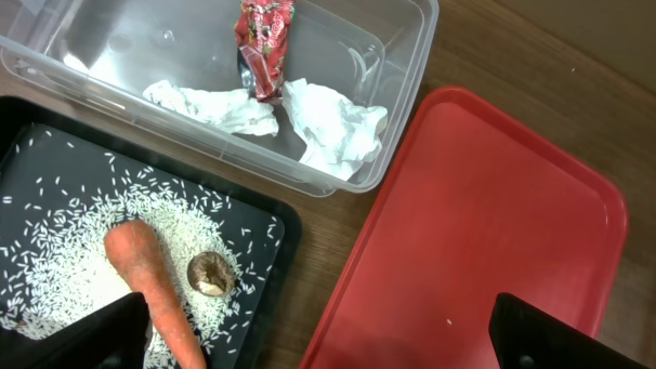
Prompt: which of pixel (629, 329) and pixel (275, 215) does the camera see from farther away
Return JSON.
Response: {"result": "pixel (629, 329)"}

Prompt: Distance of pixel (265, 186) from the lens? Use inches. Return JSON.
Response: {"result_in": 13.5}

Prompt: Nearer to camera: pixel (456, 364), or pixel (51, 314)? Return JSON.
Response: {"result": "pixel (51, 314)"}

Prompt: What is the distance between the camera and pixel (168, 148)? Use inches. Return JSON.
Response: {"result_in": 12.7}

